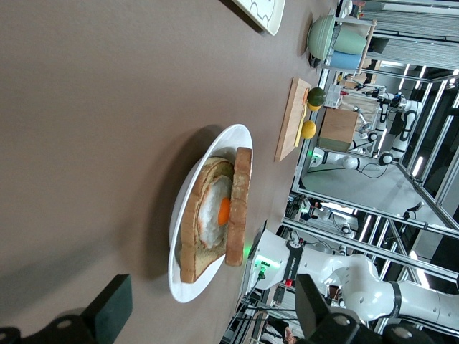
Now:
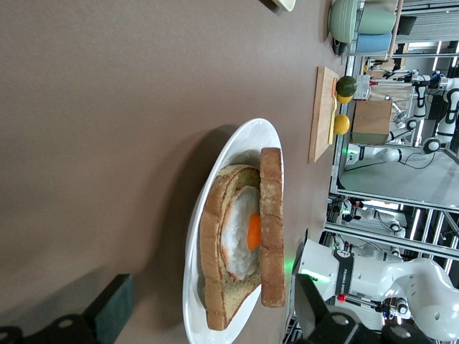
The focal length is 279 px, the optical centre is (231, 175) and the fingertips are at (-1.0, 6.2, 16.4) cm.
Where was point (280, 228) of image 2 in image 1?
[245, 210]
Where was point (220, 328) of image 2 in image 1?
[190, 281]
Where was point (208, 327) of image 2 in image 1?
[180, 281]
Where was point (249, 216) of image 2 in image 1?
[221, 199]
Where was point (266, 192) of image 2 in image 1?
[237, 181]
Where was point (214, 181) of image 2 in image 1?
[200, 169]
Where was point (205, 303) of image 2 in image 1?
[180, 262]
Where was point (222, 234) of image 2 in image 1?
[200, 210]
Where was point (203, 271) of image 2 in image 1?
[181, 238]
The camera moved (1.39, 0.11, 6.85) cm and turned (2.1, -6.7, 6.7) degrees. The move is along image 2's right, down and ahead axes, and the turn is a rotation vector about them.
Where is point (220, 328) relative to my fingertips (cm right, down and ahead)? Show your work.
In image 1: (190, 281)
Lens distortion: small
Corrected for the turn = (190, 281) rotated by (-2.1, 6.7, -6.7) degrees = (236, 294)
Parallax in y = 294 - 328 = -34 px
Pixels from centre = 294 - 175 = 119 px
Depth = (focal length × move down - pixels from centre × move ahead) / parallax = (279 × 0.11 - 119 × 6.85) / (-34) = (30.69 - 815.15) / (-34) = -784.46 / (-34) = 23.1 cm
Right of the camera ≈ -1.0 cm
Down from the camera ≈ 12.8 cm
Offset = (right, down, depth) - fingertips = (-1.0, 12.8, 23.1) - (-1.0, 6.2, 16.4) = (0.0, 6.6, 6.7) cm
Between the fingers? no
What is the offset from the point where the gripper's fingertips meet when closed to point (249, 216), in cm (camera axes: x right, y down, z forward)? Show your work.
In image 1: (221, 199)
Lens distortion: small
Corrected for the turn = (221, 199) rotated by (-2.1, 6.7, -6.7) degrees = (257, 209)
Parallax in x = 257 - 249 = 8 px, too small to triangulate
Estimated depth ≈ 25.9 cm
Right of the camera = (x - centre x) × depth / focal length = (249 - 231) × 25.9 / 279 = 1.7 cm
Down from the camera = (y - centre y) × depth / focal length = (216 - 175) × 25.9 / 279 = 3.8 cm
Offset = (right, down, depth) - fingertips = (1.7, 3.8, 25.9) - (-1.0, 6.2, 16.4) = (2.7, -2.4, 9.5) cm
Between the fingers? no
